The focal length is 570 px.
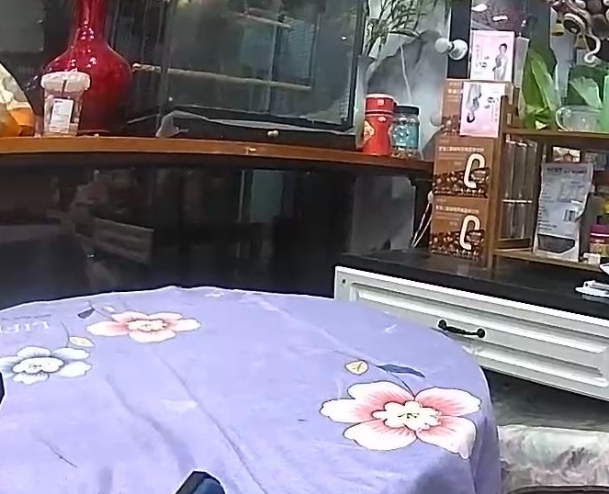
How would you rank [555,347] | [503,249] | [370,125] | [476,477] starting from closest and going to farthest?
[476,477], [555,347], [503,249], [370,125]

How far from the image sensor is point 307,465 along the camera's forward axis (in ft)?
1.356

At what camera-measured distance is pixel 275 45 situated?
1.611 m

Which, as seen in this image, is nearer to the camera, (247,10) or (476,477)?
(476,477)

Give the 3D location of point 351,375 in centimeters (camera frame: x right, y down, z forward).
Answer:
(5.1, 14.3, 62.3)

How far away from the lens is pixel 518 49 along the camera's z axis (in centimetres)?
136.8

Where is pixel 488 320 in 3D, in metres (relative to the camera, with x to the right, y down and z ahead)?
(0.364, 0.146, 1.077)

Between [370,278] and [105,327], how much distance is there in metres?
0.696

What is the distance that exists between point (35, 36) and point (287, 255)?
1170mm

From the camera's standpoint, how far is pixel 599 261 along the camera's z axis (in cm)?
110.1

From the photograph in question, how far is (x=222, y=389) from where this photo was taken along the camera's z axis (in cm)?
57.0

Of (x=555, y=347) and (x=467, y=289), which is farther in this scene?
(x=467, y=289)

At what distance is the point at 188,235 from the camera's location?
85.14 inches

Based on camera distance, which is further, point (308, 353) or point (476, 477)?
point (308, 353)

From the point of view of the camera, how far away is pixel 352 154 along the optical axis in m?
1.419

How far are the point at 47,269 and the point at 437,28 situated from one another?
5.129 feet

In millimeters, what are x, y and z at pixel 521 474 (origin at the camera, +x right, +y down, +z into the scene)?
(407, 440, 971)

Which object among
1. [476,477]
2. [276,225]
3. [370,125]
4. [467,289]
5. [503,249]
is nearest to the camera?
[476,477]

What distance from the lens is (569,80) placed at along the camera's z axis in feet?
4.079

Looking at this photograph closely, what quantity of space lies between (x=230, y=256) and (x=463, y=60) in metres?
1.112

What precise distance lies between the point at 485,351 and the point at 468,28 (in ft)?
3.173

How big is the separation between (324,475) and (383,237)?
1508 millimetres

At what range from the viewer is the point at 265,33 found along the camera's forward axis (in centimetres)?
158.6
